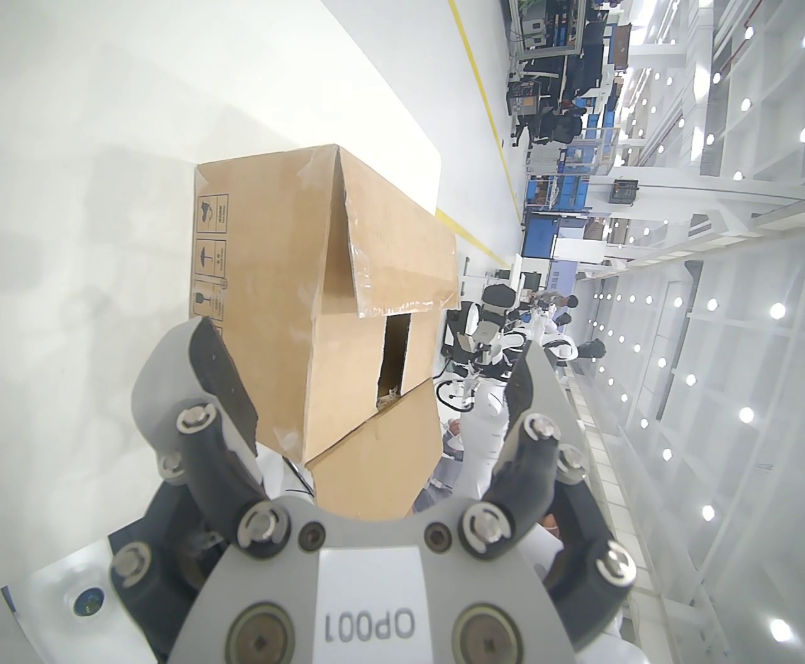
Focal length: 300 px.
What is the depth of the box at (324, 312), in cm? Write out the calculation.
True size ≈ 25.3 cm
Edge pixels: (324, 146), (324, 483)
Apparent size = 483 − 146 = 337 px
Distance from the camera = focal length × true size / apparent size = 300 × 25.3 / 337 = 22.5 cm
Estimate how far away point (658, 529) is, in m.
5.975
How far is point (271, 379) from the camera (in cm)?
23.7
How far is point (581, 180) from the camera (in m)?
6.225
